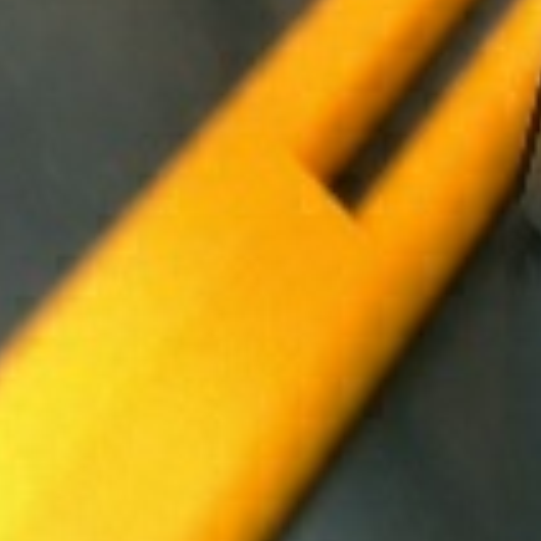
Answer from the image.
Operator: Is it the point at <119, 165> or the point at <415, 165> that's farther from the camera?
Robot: the point at <119, 165>
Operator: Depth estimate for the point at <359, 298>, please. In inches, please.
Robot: 5 inches
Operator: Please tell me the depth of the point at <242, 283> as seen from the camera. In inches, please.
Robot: 5 inches
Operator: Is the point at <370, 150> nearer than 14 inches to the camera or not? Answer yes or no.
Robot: yes
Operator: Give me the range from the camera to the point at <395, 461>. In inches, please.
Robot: 5 inches
